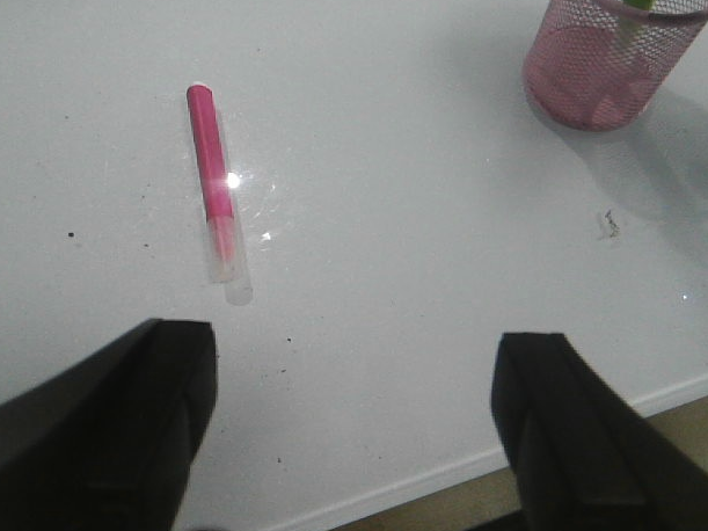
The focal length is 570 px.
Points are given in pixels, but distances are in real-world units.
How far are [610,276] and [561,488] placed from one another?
10.59 inches

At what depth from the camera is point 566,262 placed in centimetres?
32.5

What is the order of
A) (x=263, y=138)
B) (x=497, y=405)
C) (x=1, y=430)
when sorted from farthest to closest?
(x=263, y=138) > (x=497, y=405) > (x=1, y=430)

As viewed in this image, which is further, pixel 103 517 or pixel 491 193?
pixel 491 193

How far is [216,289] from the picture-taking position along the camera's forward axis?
1.060ft

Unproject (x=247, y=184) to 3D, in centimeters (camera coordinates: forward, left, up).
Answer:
(34.6, 6.5, 4.9)

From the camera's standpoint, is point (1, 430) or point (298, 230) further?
point (298, 230)

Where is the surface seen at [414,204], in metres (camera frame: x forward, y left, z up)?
(0.339, -0.036, 0.036)

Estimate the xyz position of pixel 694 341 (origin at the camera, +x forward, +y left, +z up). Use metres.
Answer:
(0.308, -0.182, -0.040)

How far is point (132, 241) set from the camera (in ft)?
1.096

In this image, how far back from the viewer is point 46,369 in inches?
12.16

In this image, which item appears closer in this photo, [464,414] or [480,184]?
[464,414]

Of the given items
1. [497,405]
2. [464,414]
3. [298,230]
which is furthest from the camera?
[298,230]

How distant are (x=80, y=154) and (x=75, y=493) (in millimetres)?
321

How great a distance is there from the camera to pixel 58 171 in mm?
351

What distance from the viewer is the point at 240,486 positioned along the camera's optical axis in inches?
11.31

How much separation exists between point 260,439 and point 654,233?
0.812 ft

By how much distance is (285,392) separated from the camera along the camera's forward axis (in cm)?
30.3

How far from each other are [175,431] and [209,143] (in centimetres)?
27.4

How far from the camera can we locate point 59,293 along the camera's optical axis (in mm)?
323

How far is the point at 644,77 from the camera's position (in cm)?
30.8

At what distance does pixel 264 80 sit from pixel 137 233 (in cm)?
12.8

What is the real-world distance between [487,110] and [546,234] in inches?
3.55
